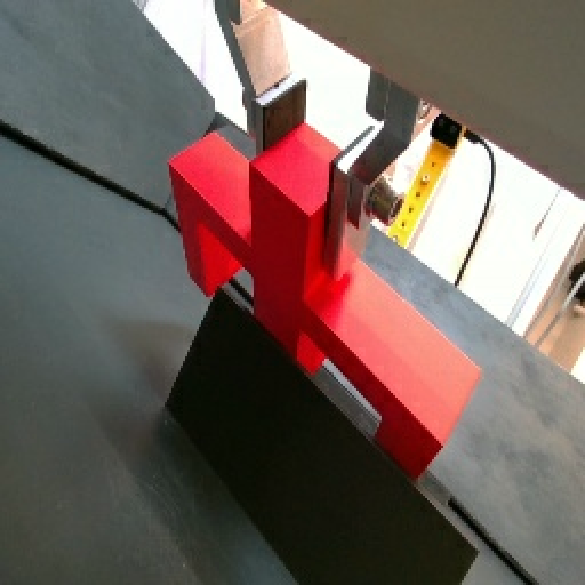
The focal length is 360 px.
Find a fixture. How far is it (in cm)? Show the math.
Position in the image: (286, 469)
Opposite edges: (254, 519), (351, 426)
Size in the image = sqrt((351 - 254)^2 + (519 - 426)^2) = 134 px
Real size: about 4.8 cm
Distance = focal length * real size / size in the image = 360 * 4.8 / 134 = 12.9 cm
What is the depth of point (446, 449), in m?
0.338
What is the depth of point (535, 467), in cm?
33.4
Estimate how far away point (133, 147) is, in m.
0.435
